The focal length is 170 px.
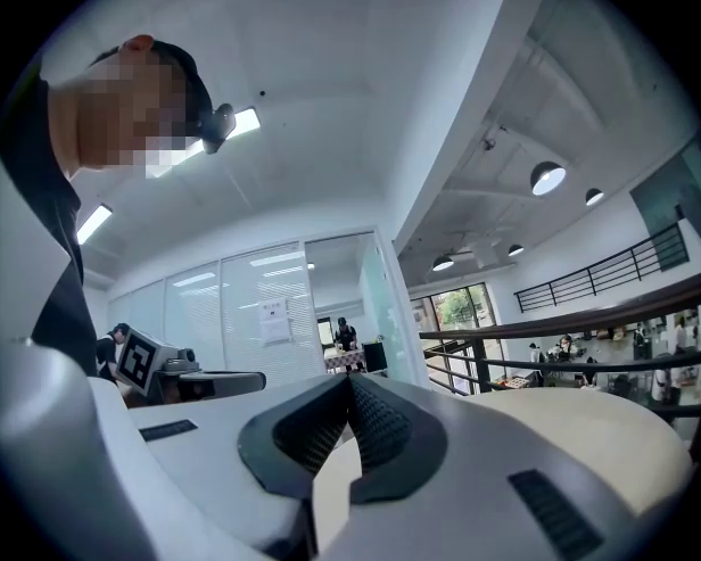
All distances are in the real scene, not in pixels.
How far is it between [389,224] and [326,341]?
12.149ft

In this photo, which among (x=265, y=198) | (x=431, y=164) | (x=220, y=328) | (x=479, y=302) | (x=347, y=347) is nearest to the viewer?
(x=431, y=164)

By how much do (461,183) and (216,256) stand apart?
4.401 m

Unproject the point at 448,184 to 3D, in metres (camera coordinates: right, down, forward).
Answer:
(1.937, -1.900, 2.873)

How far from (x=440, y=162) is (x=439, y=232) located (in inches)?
147.17

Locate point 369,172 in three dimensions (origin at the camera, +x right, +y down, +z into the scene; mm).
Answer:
(270, -1577, 2262)

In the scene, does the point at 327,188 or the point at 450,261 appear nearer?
the point at 327,188

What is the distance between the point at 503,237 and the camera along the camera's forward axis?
4521 millimetres

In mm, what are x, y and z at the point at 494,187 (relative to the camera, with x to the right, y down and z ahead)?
(3245, -2132, 2926)

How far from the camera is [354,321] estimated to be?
4.365 m

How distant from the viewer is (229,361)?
4.978 feet

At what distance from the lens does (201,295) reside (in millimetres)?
1690

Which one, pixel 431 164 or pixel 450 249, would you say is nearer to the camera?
pixel 431 164

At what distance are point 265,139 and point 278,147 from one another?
19.0cm

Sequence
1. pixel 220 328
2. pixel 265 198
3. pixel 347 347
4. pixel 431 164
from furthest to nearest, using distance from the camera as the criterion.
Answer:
pixel 347 347, pixel 265 198, pixel 220 328, pixel 431 164

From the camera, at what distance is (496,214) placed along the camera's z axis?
373.9 centimetres

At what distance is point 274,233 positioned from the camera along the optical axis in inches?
76.57

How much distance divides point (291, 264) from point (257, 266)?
1.342ft

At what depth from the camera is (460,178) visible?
275.1 cm

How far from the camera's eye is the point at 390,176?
1715mm

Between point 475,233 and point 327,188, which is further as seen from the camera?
point 475,233

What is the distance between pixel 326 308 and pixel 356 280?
1.067 m

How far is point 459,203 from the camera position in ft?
10.924
